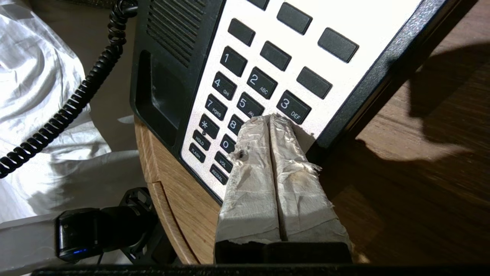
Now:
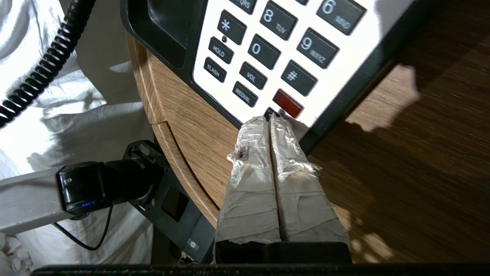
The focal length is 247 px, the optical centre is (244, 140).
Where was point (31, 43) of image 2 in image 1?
[53, 99]
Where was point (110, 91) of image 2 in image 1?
[115, 140]
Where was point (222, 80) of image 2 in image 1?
[202, 161]
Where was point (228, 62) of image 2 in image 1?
[206, 149]
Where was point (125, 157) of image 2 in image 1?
[122, 203]
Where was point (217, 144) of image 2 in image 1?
[201, 205]
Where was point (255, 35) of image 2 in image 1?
[226, 133]
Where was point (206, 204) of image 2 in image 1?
[190, 260]
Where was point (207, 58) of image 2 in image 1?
[192, 143]
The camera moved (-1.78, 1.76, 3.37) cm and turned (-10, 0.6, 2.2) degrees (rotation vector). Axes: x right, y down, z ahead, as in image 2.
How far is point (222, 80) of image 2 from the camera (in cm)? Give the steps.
Same point in image 1: (202, 161)
Lens distortion: small
With the camera's turn undone = (202, 161) rotated by (10, -0.6, -2.2) degrees = (199, 119)
Disparity in y = 119 − 80 = 39 px
Pixels from centre = 119 − 140 = -21 px
Depth = (focal length × move down − pixels from centre × move ahead) / disparity = (247 × 1.76 − (-21) × 3.37) / 39 = (434.72 − (-70.77)) / 39 = 505.49 / 39 = 13.0 cm
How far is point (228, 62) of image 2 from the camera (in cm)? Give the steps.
Same point in image 1: (206, 149)
Lens distortion: small
With the camera's turn undone = (206, 149) rotated by (10, -0.6, -2.2) degrees = (203, 107)
Disparity in y = 107 − 62 = 45 px
Pixels from centre = 107 − 140 = -33 px
Depth = (focal length × move down − pixels from centre × move ahead) / disparity = (247 × 1.76 − (-33) × 3.37) / 45 = (434.72 − (-111.21)) / 45 = 545.93 / 45 = 12.1 cm
